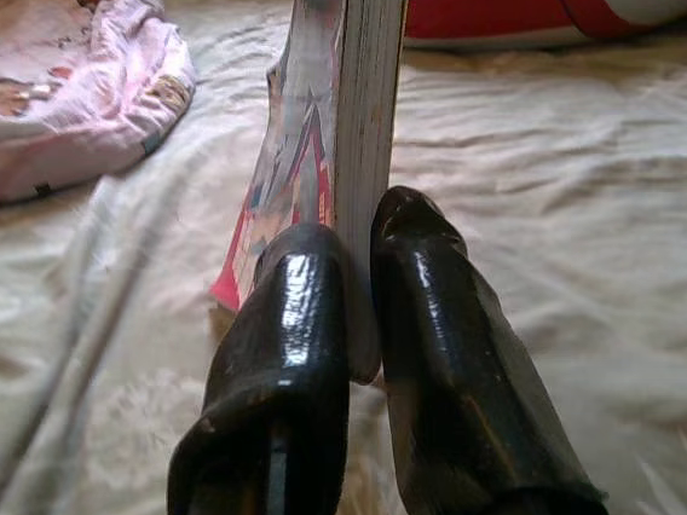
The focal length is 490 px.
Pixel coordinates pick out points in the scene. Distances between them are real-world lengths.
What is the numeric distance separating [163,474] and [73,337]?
104mm

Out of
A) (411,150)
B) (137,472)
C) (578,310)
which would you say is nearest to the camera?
(137,472)

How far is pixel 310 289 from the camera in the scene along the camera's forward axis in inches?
2.63

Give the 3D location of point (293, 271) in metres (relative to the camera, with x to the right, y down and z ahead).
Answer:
(-0.007, 0.002, 0.070)

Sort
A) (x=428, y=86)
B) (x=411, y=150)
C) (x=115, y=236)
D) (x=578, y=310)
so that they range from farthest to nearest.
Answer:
(x=428, y=86) > (x=411, y=150) > (x=115, y=236) > (x=578, y=310)

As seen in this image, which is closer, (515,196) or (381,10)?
(381,10)

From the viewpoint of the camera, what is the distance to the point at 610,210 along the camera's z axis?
367 millimetres

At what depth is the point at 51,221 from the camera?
366 millimetres

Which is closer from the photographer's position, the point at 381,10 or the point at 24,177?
the point at 381,10

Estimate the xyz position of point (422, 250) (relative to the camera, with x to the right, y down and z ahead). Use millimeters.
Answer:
(12, -1, 74)

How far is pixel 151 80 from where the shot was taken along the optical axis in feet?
1.936

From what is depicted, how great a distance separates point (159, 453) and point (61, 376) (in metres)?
0.073

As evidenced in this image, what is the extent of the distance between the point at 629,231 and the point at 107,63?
61.9 cm

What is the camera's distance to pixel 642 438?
0.708 ft

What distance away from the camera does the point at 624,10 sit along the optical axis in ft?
2.302

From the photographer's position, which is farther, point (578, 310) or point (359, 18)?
point (578, 310)

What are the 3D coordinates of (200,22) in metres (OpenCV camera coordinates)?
(-0.310, -0.506, 1.016)

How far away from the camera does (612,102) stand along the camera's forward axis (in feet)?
1.862

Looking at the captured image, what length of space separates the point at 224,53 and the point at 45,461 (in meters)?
0.716

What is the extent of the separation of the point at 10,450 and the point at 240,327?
206mm

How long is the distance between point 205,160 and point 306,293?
0.422 meters

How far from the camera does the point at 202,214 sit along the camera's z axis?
1.236ft

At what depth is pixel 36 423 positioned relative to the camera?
219mm
